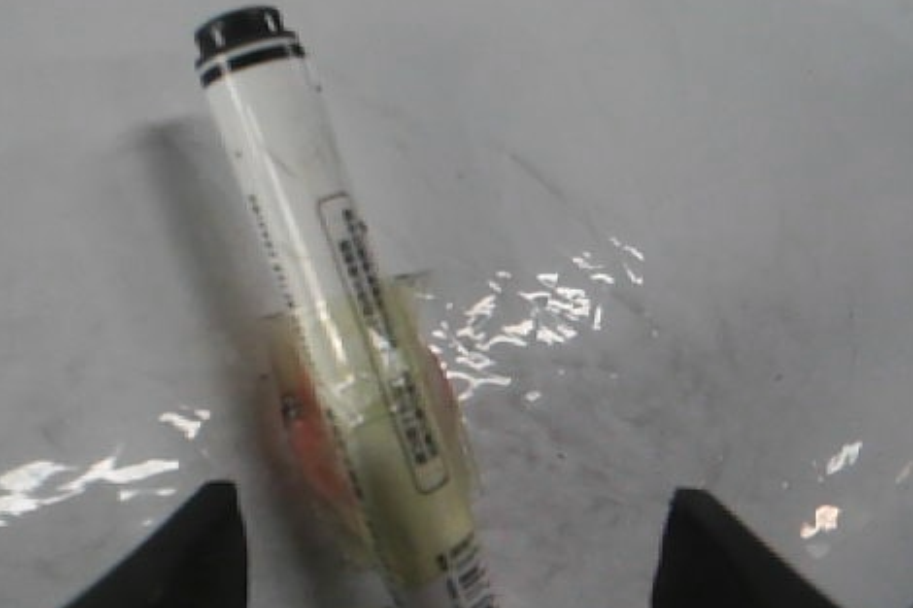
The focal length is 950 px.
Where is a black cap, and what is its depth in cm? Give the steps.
Position in the image: (236, 28)
Endpoints: (196, 44), (280, 18)
Size in the image = sqrt((280 - 196)^2 + (44 - 18)^2) = 88 px
Real size: about 1.2 cm
Distance from the camera = focal length * real size / size in the image = 950 * 1.2 / 88 = 13.0 cm
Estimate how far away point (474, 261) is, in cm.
18.2
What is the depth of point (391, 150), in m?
0.174
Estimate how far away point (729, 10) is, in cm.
25.0
